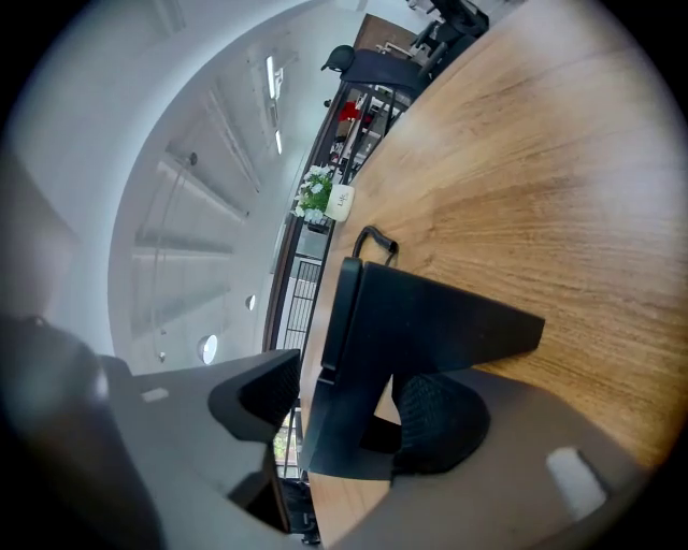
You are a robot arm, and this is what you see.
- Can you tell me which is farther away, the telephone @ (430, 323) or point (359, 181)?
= point (359, 181)
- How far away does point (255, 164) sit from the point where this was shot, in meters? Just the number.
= 3.927
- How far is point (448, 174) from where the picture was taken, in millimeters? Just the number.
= 143
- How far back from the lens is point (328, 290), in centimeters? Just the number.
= 56.0
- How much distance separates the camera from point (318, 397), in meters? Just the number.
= 0.063
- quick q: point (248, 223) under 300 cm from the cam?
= nope
